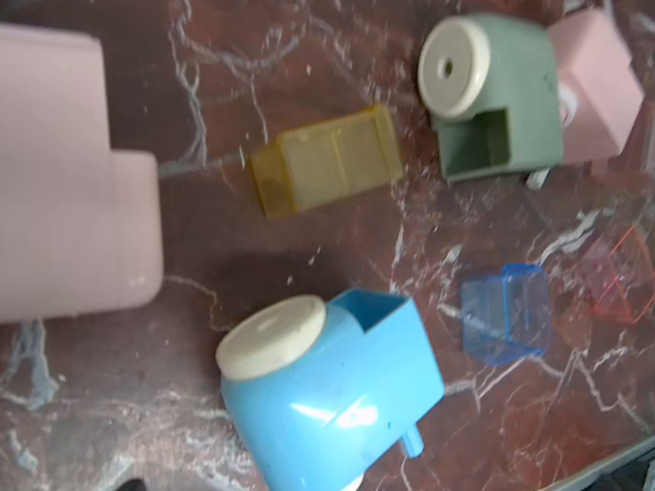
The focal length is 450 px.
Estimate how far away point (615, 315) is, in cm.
40.5
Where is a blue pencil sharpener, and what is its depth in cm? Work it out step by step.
Pixel: (331, 377)
Edges: (238, 432), (431, 350)
Span in pixels = sqrt((431 - 238)**2 + (432 - 350)**2) = 210 px
Real span ~ 8.6 cm
Distance = focal length * real span / span in pixels = 450 * 8.6 / 210 = 18.4 cm
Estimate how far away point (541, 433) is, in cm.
34.4
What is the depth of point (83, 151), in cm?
13.2
